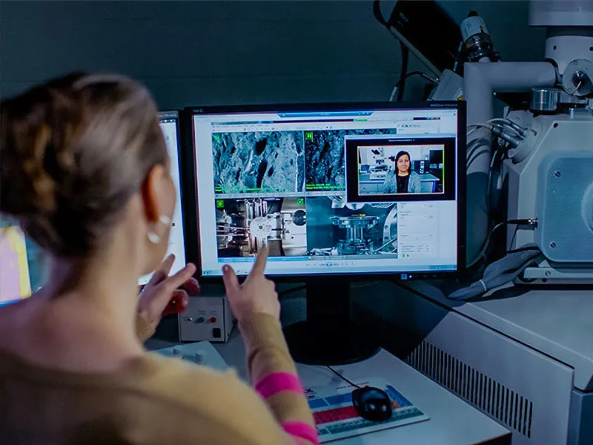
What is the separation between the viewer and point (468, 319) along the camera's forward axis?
1094 mm

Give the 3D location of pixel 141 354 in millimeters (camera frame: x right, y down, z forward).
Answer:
(-145, 123, 567)

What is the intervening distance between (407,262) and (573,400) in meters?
0.39

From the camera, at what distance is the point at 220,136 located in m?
1.12

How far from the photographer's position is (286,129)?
43.9 inches

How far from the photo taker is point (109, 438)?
53 cm

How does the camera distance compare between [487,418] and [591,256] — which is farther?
[591,256]

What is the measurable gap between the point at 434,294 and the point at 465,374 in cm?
17

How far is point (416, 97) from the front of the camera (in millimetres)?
1595

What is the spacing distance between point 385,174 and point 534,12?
49 centimetres

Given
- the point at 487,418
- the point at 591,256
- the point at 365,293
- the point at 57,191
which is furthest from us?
the point at 365,293

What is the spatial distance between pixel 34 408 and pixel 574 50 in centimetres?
117

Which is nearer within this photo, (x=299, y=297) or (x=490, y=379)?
(x=490, y=379)

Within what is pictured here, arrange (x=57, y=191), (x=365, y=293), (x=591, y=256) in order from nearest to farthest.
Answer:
(x=57, y=191)
(x=591, y=256)
(x=365, y=293)

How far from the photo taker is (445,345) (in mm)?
1149

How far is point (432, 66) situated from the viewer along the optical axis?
1.40m

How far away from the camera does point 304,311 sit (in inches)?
55.9

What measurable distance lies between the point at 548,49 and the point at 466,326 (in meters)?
0.63

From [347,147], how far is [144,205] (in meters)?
0.60

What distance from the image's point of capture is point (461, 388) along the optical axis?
111 cm

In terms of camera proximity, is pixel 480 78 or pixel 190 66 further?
pixel 190 66

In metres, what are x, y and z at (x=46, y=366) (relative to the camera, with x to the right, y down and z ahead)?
(-0.23, 0.13, 0.55)

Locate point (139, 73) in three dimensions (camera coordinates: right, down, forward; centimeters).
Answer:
(-36, -35, 141)
